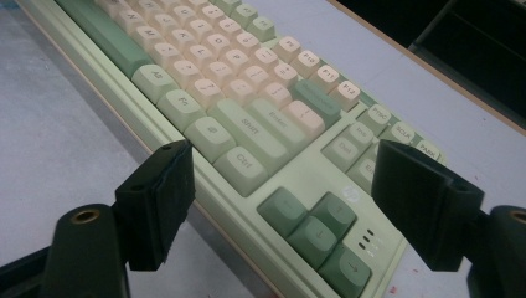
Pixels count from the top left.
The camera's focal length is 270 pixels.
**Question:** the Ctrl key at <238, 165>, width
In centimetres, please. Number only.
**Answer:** 2.2

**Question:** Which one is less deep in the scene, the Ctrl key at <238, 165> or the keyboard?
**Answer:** Ctrl key

